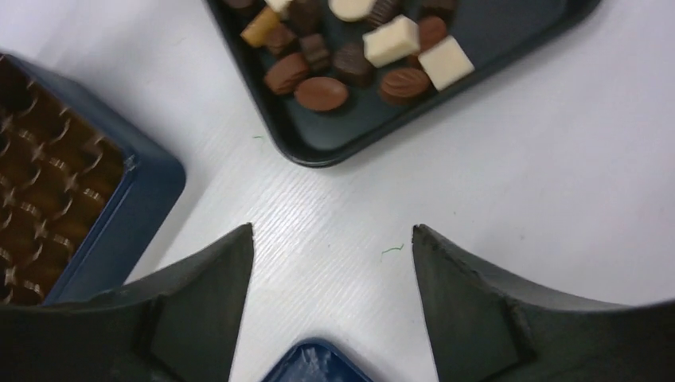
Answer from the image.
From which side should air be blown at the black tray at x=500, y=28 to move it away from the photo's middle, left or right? left
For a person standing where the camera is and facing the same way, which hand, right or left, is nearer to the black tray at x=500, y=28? right
